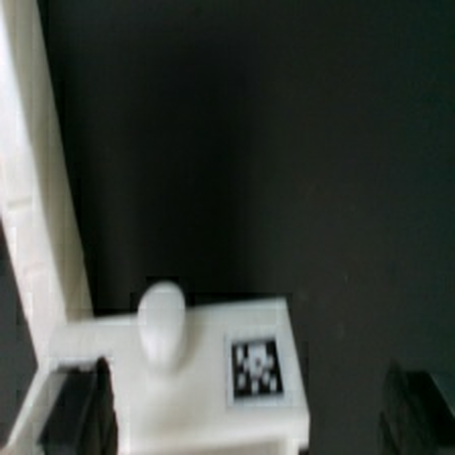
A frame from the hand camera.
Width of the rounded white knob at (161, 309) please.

1.8 cm.

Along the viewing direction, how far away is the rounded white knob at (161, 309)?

13.0 cm.

